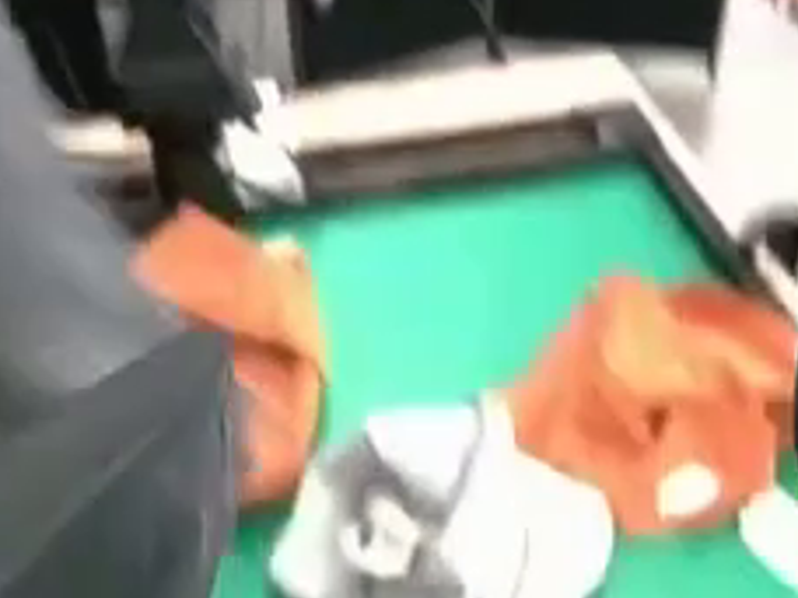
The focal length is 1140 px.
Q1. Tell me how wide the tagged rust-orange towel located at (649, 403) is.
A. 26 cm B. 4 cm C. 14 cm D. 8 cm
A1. C

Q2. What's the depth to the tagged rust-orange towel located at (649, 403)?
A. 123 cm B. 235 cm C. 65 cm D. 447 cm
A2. C

